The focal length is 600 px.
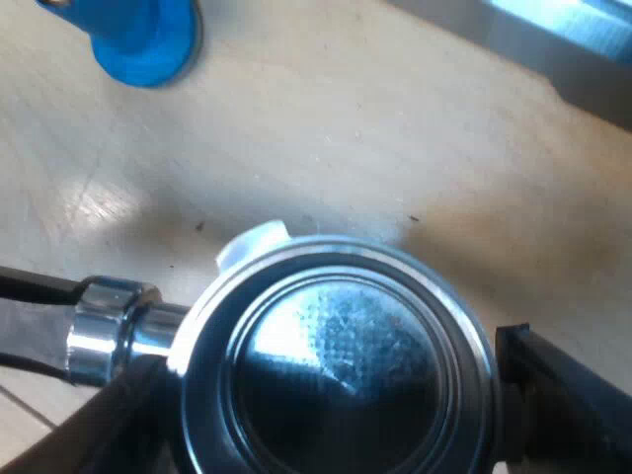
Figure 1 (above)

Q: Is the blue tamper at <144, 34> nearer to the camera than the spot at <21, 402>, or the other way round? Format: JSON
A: {"answer": "blue tamper at <144, 34>"}
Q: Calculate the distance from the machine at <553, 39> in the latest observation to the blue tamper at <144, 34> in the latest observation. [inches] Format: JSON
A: {"answer_in": 6.3}
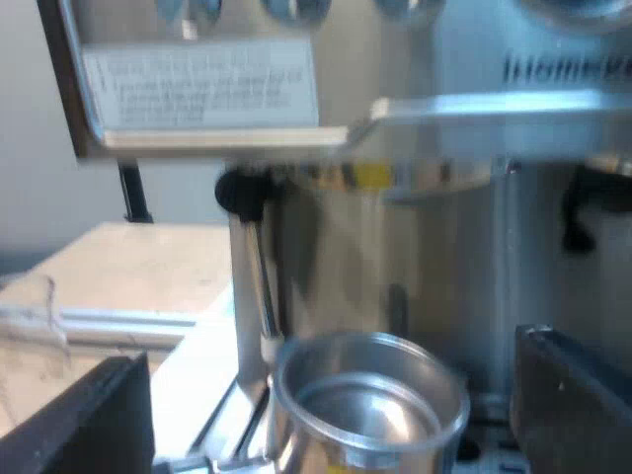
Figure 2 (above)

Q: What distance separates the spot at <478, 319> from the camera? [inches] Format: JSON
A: {"answer_in": 12.5}
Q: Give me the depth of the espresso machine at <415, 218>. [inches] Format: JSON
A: {"answer_in": 11.9}
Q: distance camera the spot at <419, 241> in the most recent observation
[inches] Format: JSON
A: {"answer_in": 12.0}
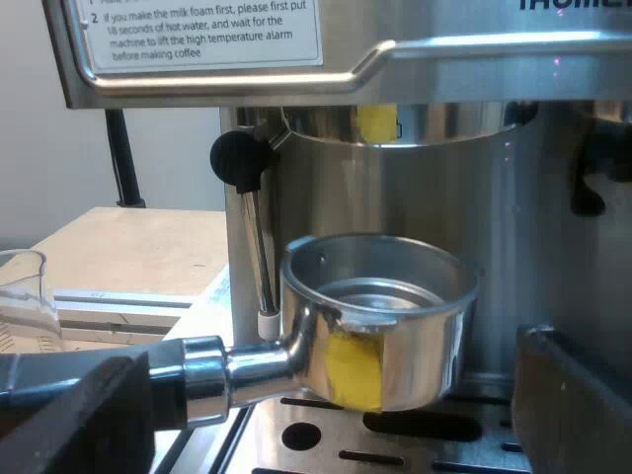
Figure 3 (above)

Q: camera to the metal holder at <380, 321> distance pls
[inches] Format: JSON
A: {"answer_in": 6.6}
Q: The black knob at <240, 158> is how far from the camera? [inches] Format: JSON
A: {"answer_in": 11.5}
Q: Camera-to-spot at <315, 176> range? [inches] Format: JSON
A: {"answer_in": 12.0}
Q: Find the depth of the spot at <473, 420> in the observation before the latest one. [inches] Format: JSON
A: {"answer_in": 12.4}
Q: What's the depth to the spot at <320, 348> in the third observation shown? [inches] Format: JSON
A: {"answer_in": 7.0}
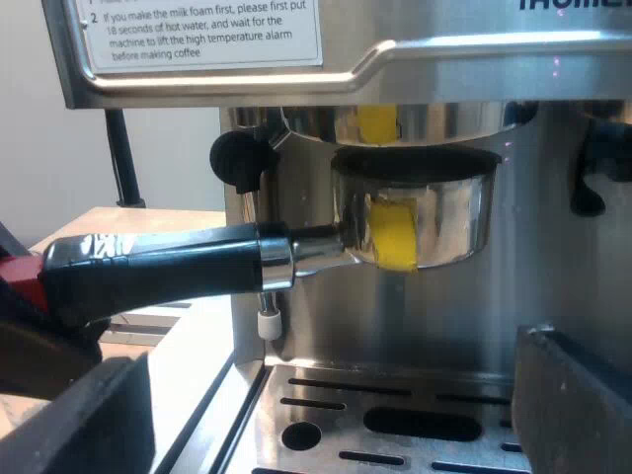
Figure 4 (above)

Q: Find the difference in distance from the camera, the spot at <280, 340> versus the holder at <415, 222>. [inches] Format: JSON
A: {"answer_in": 5.0}
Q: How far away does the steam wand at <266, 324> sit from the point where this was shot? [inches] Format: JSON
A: {"answer_in": 13.0}
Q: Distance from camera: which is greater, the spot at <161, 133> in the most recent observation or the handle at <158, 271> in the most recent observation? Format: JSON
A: {"answer": "spot at <161, 133> in the most recent observation"}
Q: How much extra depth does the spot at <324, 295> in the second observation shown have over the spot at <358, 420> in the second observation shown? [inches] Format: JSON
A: {"answer_in": 5.1}
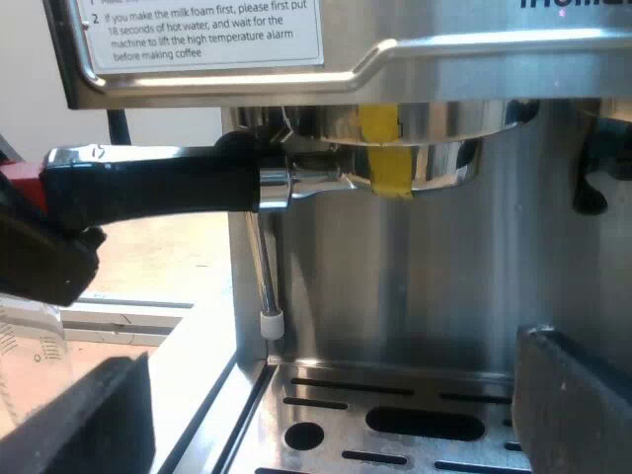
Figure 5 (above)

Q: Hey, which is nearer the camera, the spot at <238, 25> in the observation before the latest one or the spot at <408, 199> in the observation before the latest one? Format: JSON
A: {"answer": "spot at <238, 25> in the observation before the latest one"}
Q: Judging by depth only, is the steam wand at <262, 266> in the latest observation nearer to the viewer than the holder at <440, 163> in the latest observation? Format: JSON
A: {"answer": false}
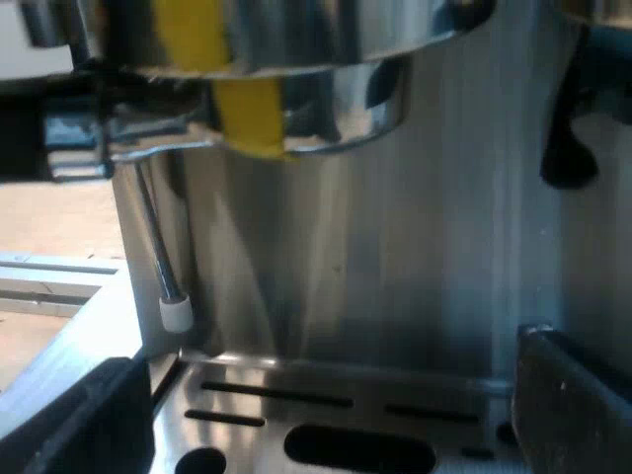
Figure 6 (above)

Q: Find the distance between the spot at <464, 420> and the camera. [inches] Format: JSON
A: {"answer_in": 9.1}
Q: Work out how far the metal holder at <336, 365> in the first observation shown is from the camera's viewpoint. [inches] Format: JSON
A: {"answer_in": 4.5}
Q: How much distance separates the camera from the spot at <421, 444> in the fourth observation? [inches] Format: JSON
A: {"answer_in": 11.1}
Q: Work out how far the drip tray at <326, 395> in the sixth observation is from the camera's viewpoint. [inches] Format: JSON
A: {"answer_in": 9.8}
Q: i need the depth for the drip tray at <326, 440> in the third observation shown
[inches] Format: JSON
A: {"answer_in": 11.3}
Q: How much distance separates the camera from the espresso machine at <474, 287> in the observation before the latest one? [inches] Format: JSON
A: {"answer_in": 12.2}
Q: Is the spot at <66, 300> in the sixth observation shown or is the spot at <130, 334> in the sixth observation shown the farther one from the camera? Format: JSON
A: {"answer": "spot at <66, 300> in the sixth observation shown"}
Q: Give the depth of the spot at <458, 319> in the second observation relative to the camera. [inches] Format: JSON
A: {"answer_in": 12.5}
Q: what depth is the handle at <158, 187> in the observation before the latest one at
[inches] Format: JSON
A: {"answer_in": 8.6}
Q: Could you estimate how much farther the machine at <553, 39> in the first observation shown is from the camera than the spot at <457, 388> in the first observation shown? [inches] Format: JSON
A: {"answer_in": 3.5}
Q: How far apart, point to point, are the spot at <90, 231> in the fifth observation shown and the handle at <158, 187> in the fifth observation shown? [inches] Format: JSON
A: {"answer_in": 1.2}
